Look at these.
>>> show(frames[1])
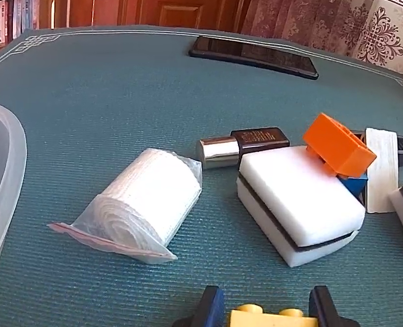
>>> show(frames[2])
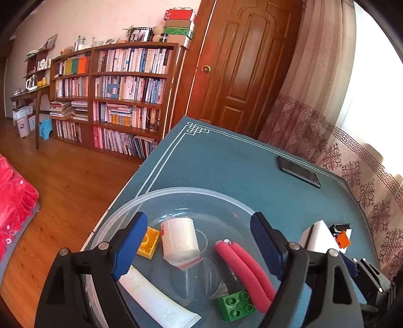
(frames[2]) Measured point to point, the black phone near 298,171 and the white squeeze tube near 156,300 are 45.3 centimeters apart.
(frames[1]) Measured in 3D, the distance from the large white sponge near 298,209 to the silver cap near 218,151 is 6.5 centimeters.
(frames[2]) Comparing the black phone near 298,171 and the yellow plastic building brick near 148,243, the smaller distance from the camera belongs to the yellow plastic building brick.
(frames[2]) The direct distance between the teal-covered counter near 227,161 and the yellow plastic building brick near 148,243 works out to 25.2 centimeters.
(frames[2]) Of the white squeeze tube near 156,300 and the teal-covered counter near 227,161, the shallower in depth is the white squeeze tube.
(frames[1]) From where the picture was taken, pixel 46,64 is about 32.1 centimeters away.
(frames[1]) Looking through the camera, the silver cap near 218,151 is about 17.7 centimeters away.
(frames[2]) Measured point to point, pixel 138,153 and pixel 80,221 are 82.5 centimeters apart.
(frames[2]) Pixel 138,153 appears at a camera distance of 137.9 centimeters.
